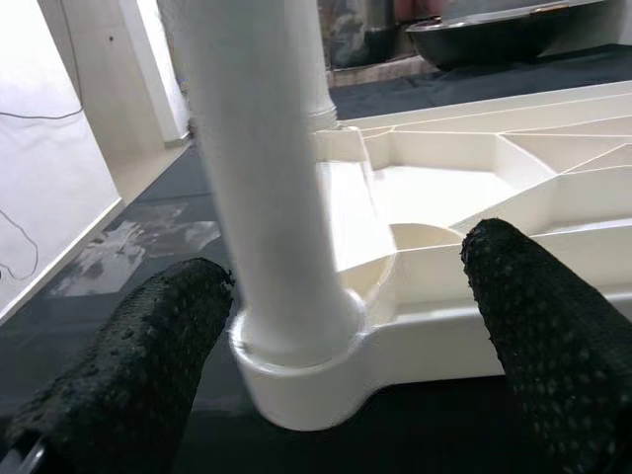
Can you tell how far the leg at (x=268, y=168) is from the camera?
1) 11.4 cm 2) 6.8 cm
1) 11.4 cm

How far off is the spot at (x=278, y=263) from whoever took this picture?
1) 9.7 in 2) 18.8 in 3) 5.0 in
3) 5.0 in

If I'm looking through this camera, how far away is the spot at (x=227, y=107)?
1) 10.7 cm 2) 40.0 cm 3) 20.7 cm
1) 10.7 cm

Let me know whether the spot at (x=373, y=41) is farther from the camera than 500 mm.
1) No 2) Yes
2) Yes

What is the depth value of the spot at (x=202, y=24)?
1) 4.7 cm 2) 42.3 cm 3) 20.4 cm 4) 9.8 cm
4) 9.8 cm

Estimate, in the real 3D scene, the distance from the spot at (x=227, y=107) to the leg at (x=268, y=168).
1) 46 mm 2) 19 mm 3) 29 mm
2) 19 mm

